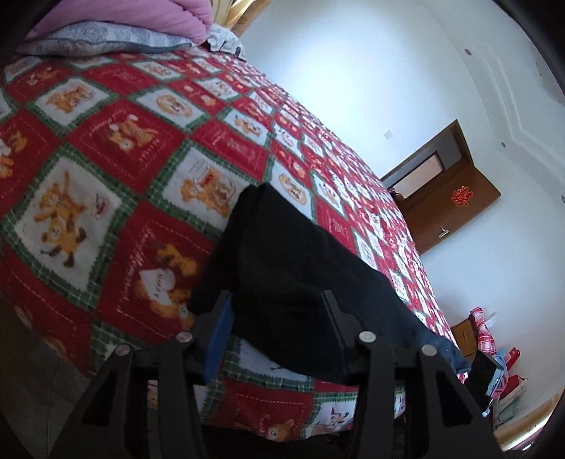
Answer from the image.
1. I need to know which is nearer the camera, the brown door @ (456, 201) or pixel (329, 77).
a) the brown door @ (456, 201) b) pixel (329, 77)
b) pixel (329, 77)
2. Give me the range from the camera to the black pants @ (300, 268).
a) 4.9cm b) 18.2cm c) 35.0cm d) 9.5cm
b) 18.2cm
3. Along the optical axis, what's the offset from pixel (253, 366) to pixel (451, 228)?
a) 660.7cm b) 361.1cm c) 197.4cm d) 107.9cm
c) 197.4cm
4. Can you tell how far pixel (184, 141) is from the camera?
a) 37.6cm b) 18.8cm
b) 18.8cm
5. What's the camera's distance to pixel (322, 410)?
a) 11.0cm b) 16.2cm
b) 16.2cm
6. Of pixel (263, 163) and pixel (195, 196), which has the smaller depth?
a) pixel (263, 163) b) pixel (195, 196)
b) pixel (195, 196)
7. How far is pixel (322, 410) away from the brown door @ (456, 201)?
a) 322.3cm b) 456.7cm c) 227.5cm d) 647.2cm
a) 322.3cm
